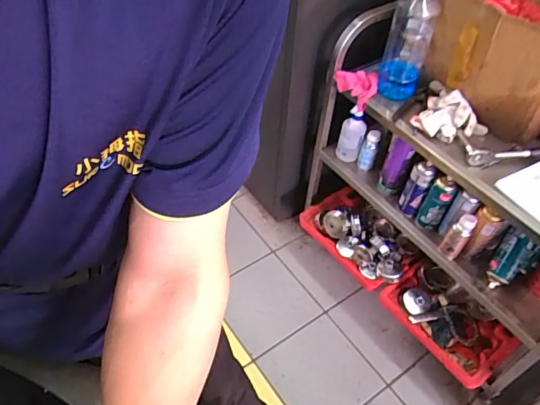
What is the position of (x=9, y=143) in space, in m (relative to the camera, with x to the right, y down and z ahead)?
(-0.144, -0.033, 0.259)

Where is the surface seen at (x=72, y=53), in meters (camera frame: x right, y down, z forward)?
(-0.098, -0.073, 0.231)

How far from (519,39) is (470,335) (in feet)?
2.745

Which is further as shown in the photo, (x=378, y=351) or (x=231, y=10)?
(x=378, y=351)

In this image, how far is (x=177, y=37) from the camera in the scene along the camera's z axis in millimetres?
250

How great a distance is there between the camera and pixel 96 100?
0.254 metres

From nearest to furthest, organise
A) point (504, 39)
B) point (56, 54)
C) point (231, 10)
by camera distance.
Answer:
point (56, 54), point (231, 10), point (504, 39)

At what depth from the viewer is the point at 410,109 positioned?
1.212 metres

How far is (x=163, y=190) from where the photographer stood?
303 millimetres

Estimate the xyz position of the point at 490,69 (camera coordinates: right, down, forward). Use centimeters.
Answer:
(52.3, -31.6, 111.2)

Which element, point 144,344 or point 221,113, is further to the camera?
point 144,344

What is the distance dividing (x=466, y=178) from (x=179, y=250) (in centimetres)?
92.9

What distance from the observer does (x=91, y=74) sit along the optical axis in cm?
24.3

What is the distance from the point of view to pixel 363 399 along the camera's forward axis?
144.7 cm

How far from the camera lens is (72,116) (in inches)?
9.93

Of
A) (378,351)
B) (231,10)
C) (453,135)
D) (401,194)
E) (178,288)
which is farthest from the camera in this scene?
(378,351)

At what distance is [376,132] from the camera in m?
1.397

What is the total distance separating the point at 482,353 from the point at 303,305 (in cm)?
58.3

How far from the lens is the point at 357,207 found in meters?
1.705

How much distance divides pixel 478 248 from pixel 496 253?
0.045 metres

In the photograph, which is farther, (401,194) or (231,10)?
(401,194)

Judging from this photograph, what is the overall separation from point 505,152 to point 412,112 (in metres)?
0.243

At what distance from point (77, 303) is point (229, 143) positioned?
0.330 meters
